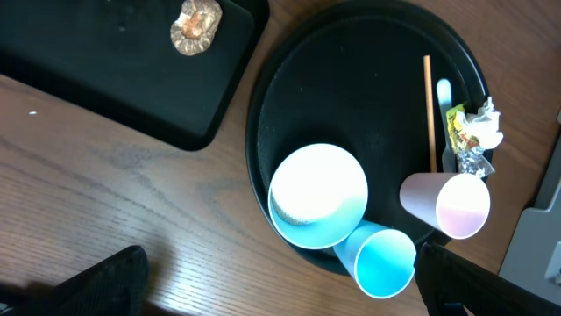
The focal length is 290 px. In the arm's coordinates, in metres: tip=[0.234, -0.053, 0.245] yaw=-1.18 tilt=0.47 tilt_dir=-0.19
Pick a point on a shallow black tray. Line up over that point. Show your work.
Shallow black tray: pixel (88, 49)
Spot straight below the gripper: (223, 172)
Gap right in the picture ≈ -0.139 m
Gap up in the picture ≈ 0.131 m
Picture right, in the arm's axes = (cos(yaw), sin(yaw)) = (cos(-1.18), sin(-1.18)) = (0.381, -0.925)
Picture up, in the arm's axes = (-sin(yaw), cos(yaw)) = (0.925, 0.381)
Move = gap right · picture right + gap up · picture up = -0.139 · (0.381, -0.925) + 0.131 · (0.925, 0.381) = (0.068, 0.178) m
Target = tip + move = (0.234, -0.053) + (0.068, 0.178) = (0.302, 0.125) m
Distance to move = √(0.068² + 0.178²) = 0.191 m
Lined up to begin with (within 0.02 m)? 0.191 ≥ 0.02, so no
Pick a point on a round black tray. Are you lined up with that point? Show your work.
Round black tray: pixel (339, 91)
Spot straight below the gripper: (223, 172)
Gap right in the picture ≈ 0.145 m
Gap up in the picture ≈ 0.103 m
Picture right, in the arm's axes = (cos(yaw), sin(yaw)) = (cos(-1.18), sin(-1.18)) = (0.381, -0.925)
Picture up, in the arm's axes = (-sin(yaw), cos(yaw)) = (0.925, 0.381)
Move = gap right · picture right + gap up · picture up = 0.145 · (0.381, -0.925) + 0.103 · (0.925, 0.381) = (0.151, -0.095) m
Target = tip + move = (0.234, -0.053) + (0.151, -0.095) = (0.385, -0.148) m
Distance to move = √(0.151² + (-0.095)²) = 0.178 m
Lined up (within 0.02 m)? 0.178 ≥ 0.02, so no
